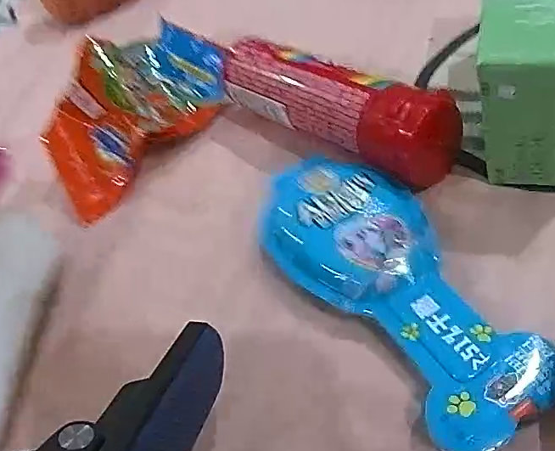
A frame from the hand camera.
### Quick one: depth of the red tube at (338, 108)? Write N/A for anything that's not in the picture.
15.3 centimetres

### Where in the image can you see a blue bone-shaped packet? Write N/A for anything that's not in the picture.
(406, 295)

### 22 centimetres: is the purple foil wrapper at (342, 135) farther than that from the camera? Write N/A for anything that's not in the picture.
N/A

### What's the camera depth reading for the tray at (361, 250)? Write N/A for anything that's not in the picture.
N/A

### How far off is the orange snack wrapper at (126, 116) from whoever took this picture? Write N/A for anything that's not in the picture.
20.5 centimetres

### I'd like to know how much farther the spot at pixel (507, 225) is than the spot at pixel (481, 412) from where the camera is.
3.7 centimetres

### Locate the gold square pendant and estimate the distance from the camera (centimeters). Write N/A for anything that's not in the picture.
N/A

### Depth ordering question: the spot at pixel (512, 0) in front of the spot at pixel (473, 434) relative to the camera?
no

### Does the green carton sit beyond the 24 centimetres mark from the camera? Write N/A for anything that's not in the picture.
no

